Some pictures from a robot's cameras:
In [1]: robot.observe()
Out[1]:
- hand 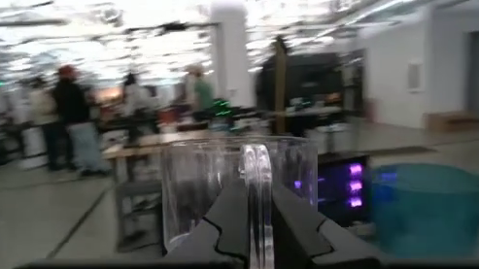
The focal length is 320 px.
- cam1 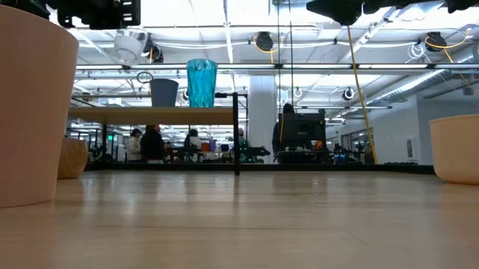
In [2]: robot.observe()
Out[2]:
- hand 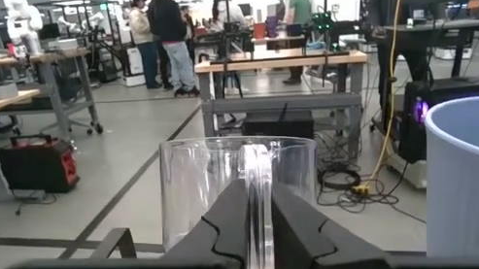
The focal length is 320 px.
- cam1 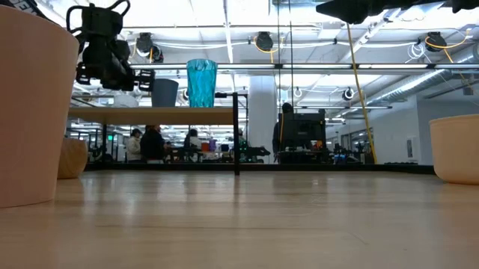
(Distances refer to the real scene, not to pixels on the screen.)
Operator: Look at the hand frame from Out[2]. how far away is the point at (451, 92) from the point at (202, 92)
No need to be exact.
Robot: 1.7 metres
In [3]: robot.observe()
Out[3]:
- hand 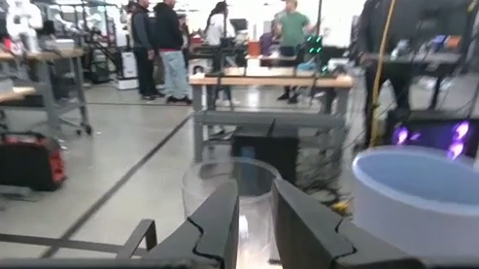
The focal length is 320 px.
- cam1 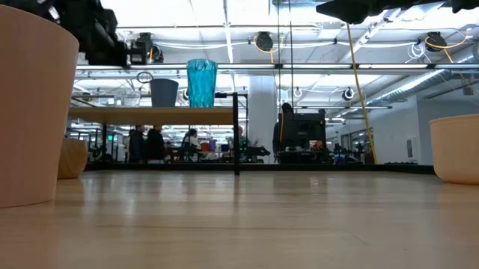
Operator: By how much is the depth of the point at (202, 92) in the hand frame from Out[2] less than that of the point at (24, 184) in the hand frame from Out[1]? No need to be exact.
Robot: 2.0 metres
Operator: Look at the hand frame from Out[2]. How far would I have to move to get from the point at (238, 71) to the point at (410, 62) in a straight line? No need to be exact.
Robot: 1.5 metres
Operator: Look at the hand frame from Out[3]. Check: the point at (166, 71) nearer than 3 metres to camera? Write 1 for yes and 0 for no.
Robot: 0
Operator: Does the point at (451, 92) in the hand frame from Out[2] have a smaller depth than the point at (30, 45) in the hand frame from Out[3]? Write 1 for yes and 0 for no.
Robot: 1
